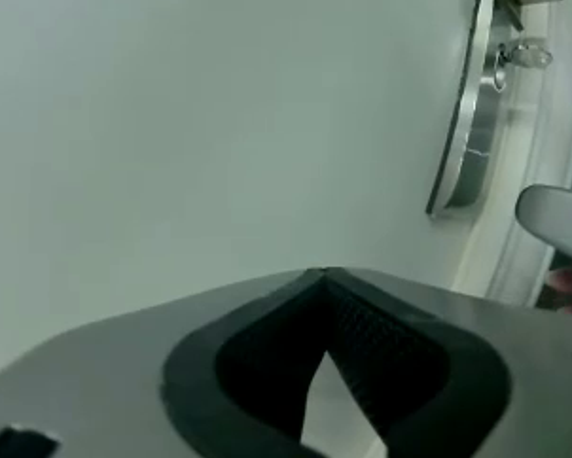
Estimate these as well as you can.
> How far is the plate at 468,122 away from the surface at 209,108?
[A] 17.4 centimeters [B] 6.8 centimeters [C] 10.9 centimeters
A
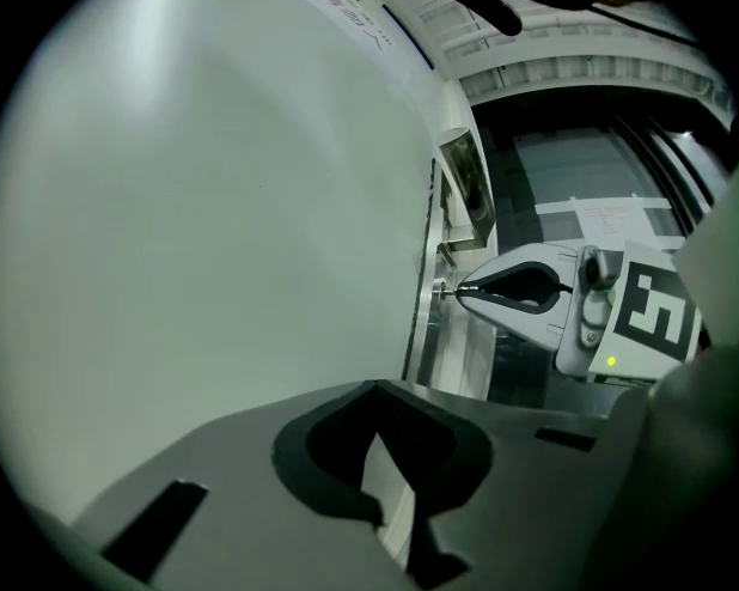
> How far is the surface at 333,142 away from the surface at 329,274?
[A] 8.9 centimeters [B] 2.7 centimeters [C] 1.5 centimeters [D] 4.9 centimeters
A
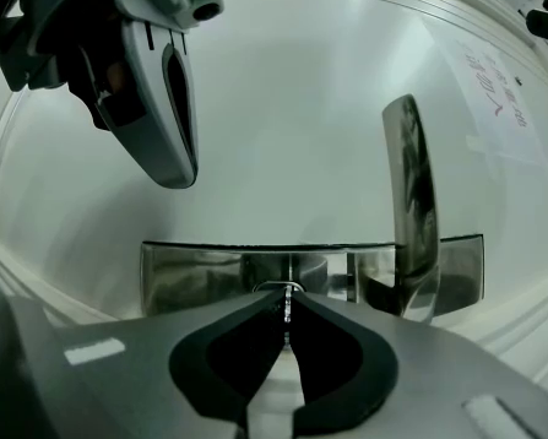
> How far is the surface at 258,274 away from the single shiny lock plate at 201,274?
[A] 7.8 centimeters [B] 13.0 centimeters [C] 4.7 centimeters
C
